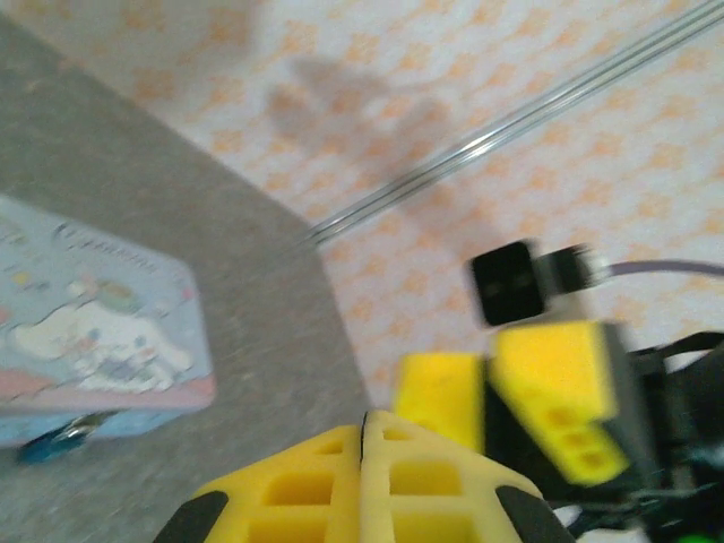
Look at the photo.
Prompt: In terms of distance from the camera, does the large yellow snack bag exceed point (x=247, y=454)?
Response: Not in view

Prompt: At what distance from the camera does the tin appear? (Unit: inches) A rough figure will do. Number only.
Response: 11

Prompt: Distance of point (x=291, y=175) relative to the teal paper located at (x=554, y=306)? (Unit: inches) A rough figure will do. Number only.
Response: Not in view

